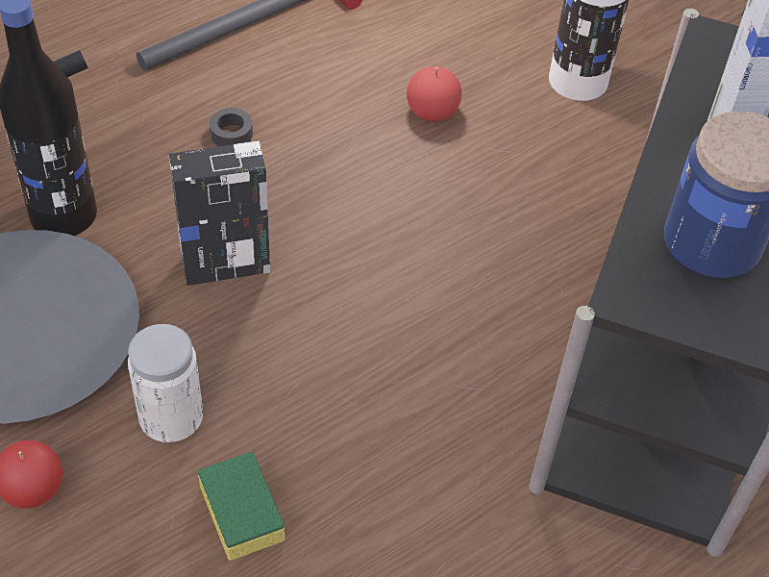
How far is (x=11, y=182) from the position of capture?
4.817 ft

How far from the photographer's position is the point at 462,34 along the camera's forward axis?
1664 mm

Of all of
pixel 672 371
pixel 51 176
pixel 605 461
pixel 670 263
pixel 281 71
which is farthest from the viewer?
pixel 281 71

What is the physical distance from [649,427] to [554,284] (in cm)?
31.9

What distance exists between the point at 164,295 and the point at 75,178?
158mm

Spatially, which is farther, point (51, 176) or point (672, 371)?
point (51, 176)

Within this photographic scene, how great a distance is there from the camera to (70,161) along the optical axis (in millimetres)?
1341

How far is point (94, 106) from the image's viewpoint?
1.551m

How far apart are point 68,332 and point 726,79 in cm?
71.2

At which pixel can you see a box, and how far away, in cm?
(221, 212), 130.6 cm

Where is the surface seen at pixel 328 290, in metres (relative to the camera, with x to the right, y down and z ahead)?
(-0.062, 0.003, 1.391)

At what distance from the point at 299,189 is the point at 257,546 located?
0.463 metres

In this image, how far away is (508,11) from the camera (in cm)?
169.8

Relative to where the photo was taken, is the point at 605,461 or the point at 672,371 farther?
the point at 605,461

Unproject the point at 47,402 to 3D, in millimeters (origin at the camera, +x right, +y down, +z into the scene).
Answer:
(-338, 114, 1269)

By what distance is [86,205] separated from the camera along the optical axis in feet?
4.618

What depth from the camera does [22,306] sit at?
135.4 cm

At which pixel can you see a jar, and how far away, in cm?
(165, 383), 118.1 cm

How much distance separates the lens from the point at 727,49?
1234 mm
